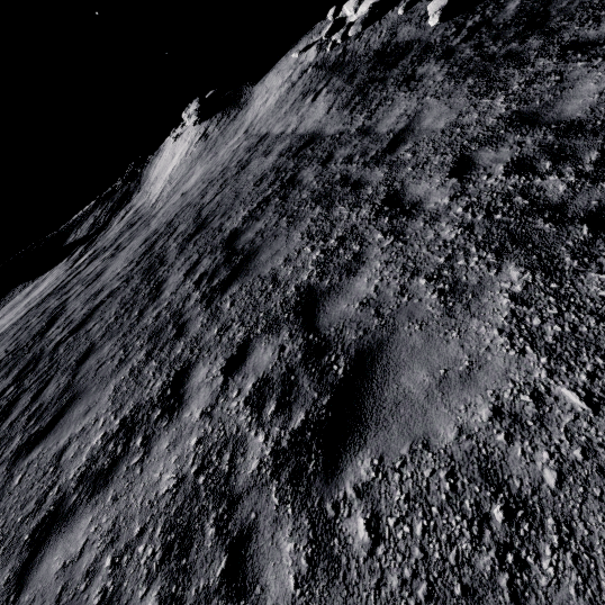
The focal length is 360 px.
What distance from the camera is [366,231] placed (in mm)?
5238

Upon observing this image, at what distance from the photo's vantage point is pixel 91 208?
37152mm

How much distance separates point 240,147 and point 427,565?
15828 mm

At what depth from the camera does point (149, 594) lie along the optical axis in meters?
3.02

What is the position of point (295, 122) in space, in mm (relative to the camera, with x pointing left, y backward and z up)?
(266, -12757, 6537)

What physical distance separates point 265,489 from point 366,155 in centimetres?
652

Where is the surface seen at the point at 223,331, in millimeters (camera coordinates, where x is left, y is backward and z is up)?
(1195, -5452, -420)

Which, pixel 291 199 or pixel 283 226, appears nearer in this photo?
pixel 283 226

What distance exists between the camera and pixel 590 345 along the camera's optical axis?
8.09ft

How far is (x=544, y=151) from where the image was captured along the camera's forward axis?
4.26 metres

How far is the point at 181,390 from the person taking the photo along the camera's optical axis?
16.1 feet

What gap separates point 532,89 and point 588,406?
550 centimetres

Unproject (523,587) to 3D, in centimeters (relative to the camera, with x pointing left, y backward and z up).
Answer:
(-111, -186, -143)

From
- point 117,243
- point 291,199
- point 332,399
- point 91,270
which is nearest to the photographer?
point 332,399

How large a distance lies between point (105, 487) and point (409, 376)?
3803 mm

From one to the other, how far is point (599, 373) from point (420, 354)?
1.24m

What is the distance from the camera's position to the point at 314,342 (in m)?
4.10

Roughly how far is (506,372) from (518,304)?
2.24ft

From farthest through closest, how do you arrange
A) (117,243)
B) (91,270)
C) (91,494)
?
(117,243) → (91,270) → (91,494)

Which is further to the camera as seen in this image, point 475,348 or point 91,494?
point 91,494

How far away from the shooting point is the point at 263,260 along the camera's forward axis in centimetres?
647

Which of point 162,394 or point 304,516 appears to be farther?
point 162,394

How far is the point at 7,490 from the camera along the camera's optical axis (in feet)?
18.4
